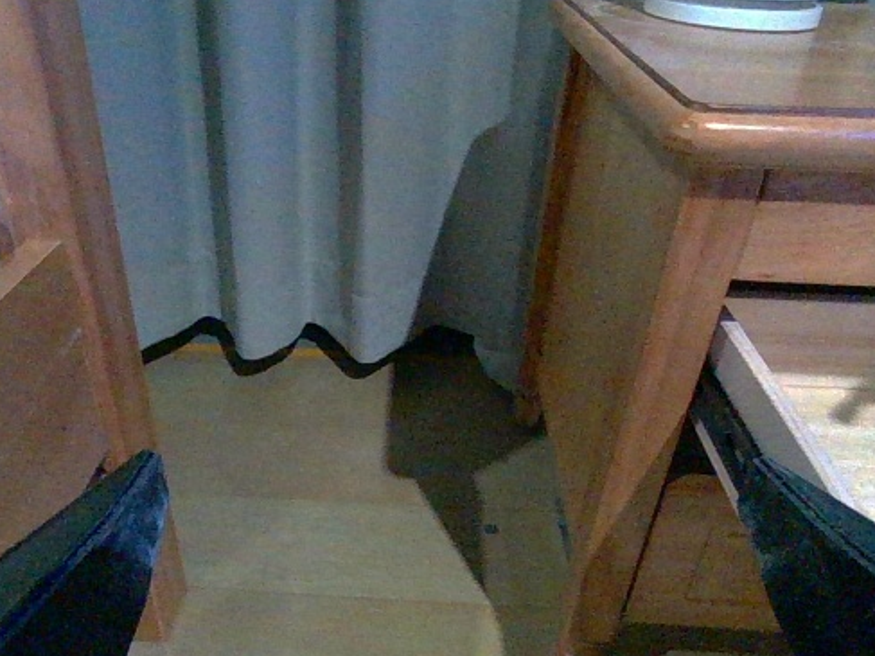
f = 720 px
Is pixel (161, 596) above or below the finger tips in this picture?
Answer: Below
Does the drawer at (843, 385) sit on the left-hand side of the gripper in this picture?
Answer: No
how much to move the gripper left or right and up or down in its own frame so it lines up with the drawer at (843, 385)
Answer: Right: 9.1 in / down: 5.6 in
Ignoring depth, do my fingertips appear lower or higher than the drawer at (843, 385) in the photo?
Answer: Lower
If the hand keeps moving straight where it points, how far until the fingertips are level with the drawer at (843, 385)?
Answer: Around 9.1 in
